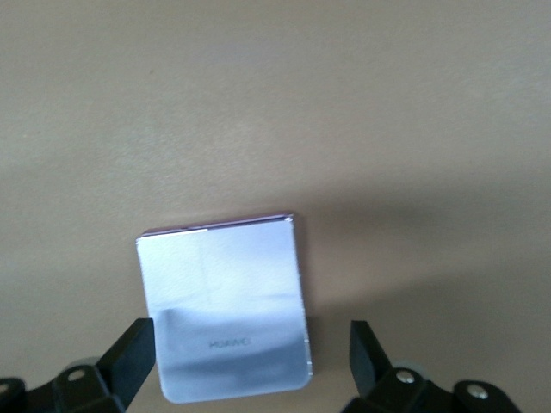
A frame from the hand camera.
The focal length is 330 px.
**From this vantage point, how far off is the phone at pixel (224,310) in inches? Answer in JSON.**
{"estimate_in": 6.3}

**How far from the phone at pixel (224,310) is point (530,397) in inches? Answer in JSON.**
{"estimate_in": 6.3}

**In this picture, how far from the camera is point (516,242) in inches? Answer in JSON.**
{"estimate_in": 6.4}

**Distance of point (305,63) from the lens in inches? Answer in JSON.**
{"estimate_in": 6.5}

**What's the z-distance of point (530,397) from the camera in inches? Answer in JSON.**
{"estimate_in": 6.6}

**Give the depth of point (396,221) relative to the camera. In inches, please. Answer in JSON.**
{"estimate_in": 6.5}

**the depth at point (11,205) in inches? Answer in JSON.**
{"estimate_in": 7.0}

**Determine the distance from point (305,63) to point (19,163). In inches, please. Answer in JSON.**
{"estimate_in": 6.2}

